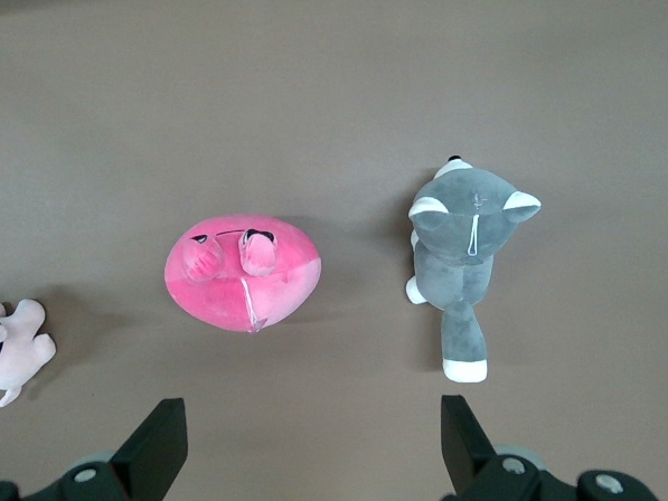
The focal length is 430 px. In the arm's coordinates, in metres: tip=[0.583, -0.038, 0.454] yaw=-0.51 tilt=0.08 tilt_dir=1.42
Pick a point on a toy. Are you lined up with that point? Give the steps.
Toy: at (242, 270)
Spot straight below the gripper: (341, 274)
Error right in the picture: about -0.103 m
Error up in the picture: about 0.024 m
Picture right, in the arm's axes = (cos(yaw), sin(yaw)) = (cos(-0.51), sin(-0.51)) = (0.873, -0.488)
Picture up, in the arm's axes = (-sin(yaw), cos(yaw)) = (0.488, 0.873)
Move = error right * picture right + error up * picture up = -0.103 * (0.873, -0.488) + 0.024 * (0.488, 0.873) = (-0.078, 0.071) m
Target = tip + move = (0.583, -0.038) + (-0.078, 0.071) = (0.505, 0.033) m
Distance to move = sqrt((-0.078)^2 + 0.071^2) = 0.105 m
Lined up (within 0.02 m)? 0.105 >= 0.02, so no
